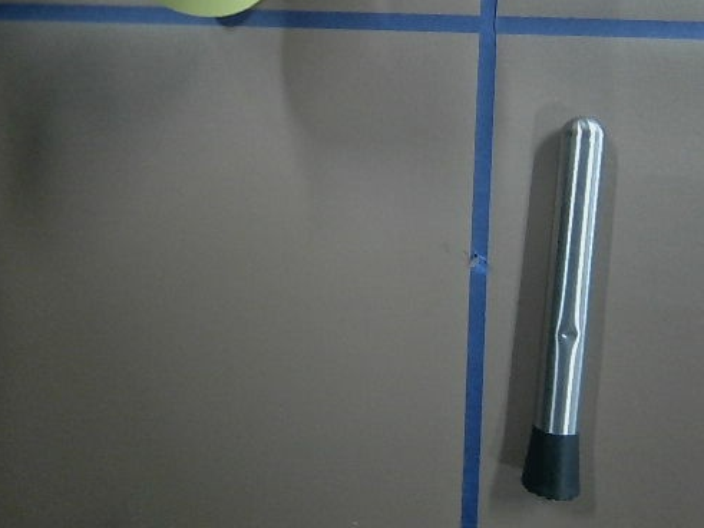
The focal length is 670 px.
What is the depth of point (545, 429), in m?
0.368
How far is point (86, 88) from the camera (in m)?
0.383
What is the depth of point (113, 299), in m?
0.389
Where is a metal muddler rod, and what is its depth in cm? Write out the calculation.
Pixel: (565, 313)
Edges: (548, 498), (590, 120)
Apparent span = √((590 - 548)² + (498 - 120)²) = 380 px
Actual span ≈ 20.7 cm
Depth = focal length · actual span / apparent span = 670 · 20.7 / 380 = 36.5 cm
